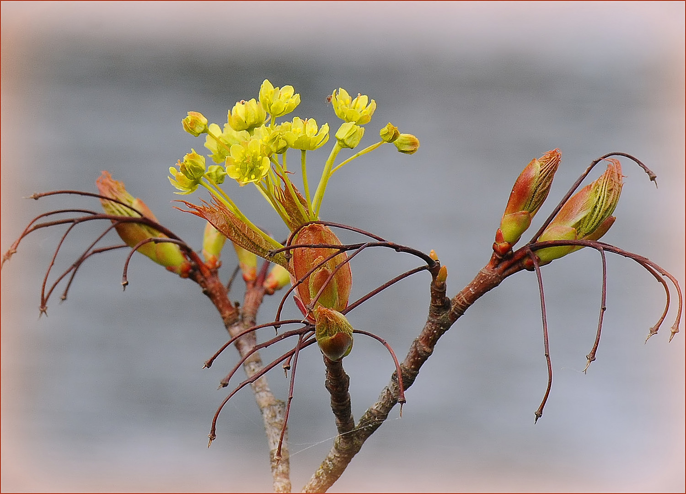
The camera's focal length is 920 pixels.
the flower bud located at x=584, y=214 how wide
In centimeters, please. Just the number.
0.9
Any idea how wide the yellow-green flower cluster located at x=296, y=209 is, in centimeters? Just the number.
4.4
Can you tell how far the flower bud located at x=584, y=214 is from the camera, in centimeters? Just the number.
17.2
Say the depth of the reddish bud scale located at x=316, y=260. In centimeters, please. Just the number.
17.4
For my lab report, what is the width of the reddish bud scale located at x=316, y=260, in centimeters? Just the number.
1.1
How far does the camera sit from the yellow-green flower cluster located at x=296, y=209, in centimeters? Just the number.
17.6
